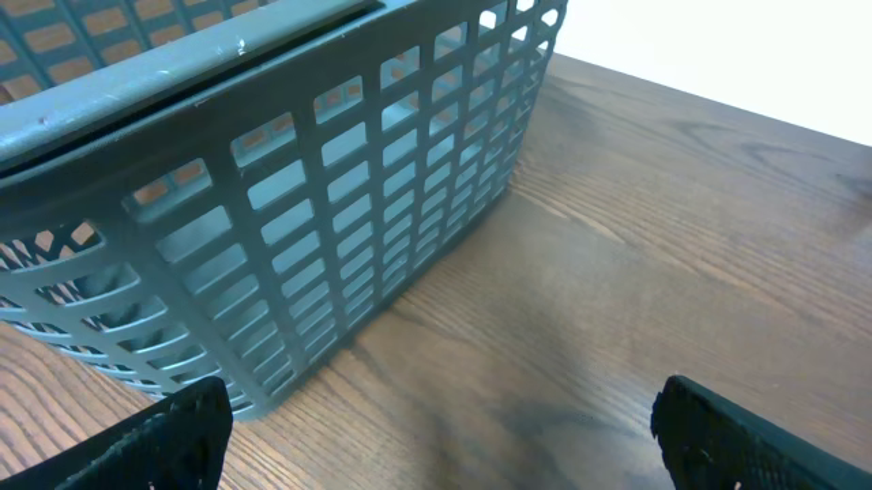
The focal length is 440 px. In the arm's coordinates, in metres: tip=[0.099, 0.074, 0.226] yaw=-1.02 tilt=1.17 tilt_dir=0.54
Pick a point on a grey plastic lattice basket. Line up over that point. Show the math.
Grey plastic lattice basket: pixel (341, 204)
Going straight down, the gripper lands: below the image
Gap right in the image ≈ -0.046 m
Gap up in the image ≈ 0.123 m
Image right, in the arm's axes = (cos(yaw), sin(yaw)) = (cos(-1.02), sin(-1.02)) = (0.523, -0.852)
Image up, in the arm's axes = (-sin(yaw), cos(yaw)) = (0.852, 0.523)
Move = gap right × image right + gap up × image up = -0.046 × (0.523, -0.852) + 0.123 × (0.852, 0.523) = (0.081, 0.104) m
Goal = tip + move = (0.099, 0.074) + (0.081, 0.104) = (0.180, 0.178) m
Length of the move = √(0.081² + 0.104²) = 0.132 m
Lined up to begin with (within 0.02 m)? 0.132 ≥ 0.02, so no
